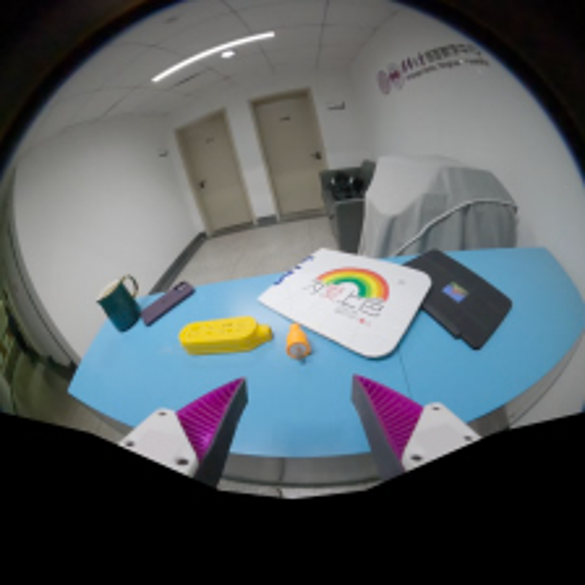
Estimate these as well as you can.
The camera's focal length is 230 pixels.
breadth of the yellow power strip - 2.1 inches
measured depth of the yellow power strip - 14.1 inches
